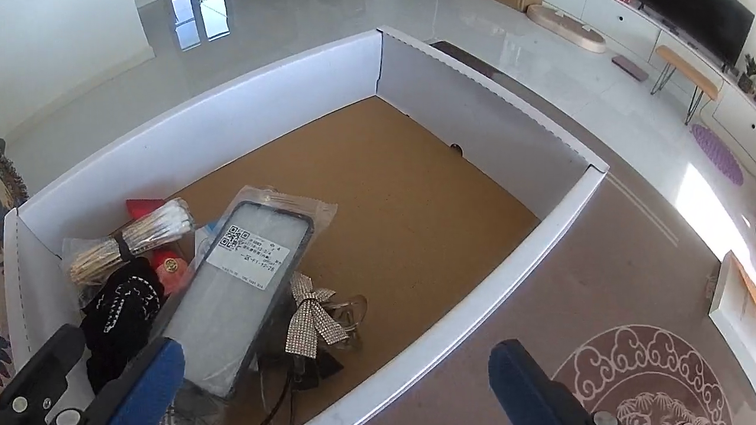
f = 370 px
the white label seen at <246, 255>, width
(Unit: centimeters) Something like 3.7 centimeters.
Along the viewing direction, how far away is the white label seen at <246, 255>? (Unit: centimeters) Estimated at 27.8 centimeters.
